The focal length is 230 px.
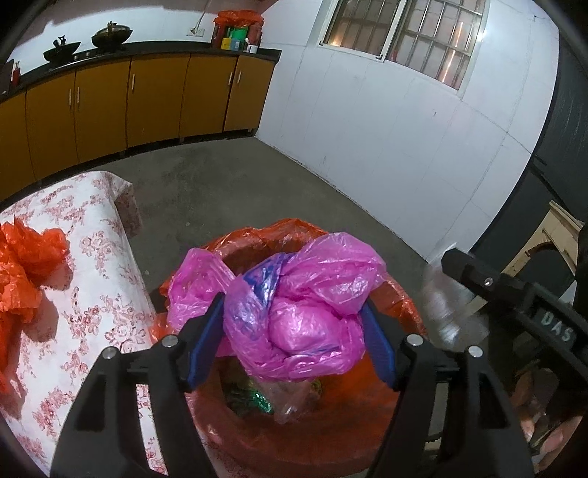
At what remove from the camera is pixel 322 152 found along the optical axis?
154.1 centimetres

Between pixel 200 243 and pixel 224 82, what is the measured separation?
129.1 centimetres

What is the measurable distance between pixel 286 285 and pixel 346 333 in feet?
0.12

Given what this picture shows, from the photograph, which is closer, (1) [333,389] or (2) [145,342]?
(2) [145,342]

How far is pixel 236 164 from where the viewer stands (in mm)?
1464

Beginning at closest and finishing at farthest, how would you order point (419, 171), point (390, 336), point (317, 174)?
point (390, 336)
point (419, 171)
point (317, 174)

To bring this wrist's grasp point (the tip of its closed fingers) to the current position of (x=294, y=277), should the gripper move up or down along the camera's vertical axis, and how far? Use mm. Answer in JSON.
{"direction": "up", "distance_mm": 18}

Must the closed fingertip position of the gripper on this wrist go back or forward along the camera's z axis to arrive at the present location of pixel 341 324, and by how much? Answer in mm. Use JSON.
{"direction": "back", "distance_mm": 32}

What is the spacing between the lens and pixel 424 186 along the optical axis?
3.697ft

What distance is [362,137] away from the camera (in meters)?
1.29

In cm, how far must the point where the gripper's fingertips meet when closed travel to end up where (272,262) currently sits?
3.2

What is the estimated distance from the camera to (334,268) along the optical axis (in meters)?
0.10

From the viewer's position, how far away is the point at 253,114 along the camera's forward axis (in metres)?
1.74

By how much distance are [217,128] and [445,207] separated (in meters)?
1.74

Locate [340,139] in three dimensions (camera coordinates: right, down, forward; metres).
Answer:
(0.323, -0.686, 1.407)

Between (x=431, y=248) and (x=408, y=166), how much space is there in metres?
0.52

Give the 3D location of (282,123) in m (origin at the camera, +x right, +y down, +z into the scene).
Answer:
(-0.087, -0.964, 1.693)

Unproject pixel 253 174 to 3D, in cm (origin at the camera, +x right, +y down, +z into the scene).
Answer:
(-25.7, -43.3, 142.5)

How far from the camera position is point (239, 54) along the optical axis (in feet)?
4.06

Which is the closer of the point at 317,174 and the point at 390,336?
the point at 390,336

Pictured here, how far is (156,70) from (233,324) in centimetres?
162.8

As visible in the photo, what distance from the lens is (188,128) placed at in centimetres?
143.0

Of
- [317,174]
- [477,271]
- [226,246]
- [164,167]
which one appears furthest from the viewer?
[317,174]

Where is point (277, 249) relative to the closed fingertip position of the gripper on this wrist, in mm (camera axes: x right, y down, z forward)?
(-19, -24, 151)

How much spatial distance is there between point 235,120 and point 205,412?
1.97 metres

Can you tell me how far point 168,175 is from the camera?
3.844 feet
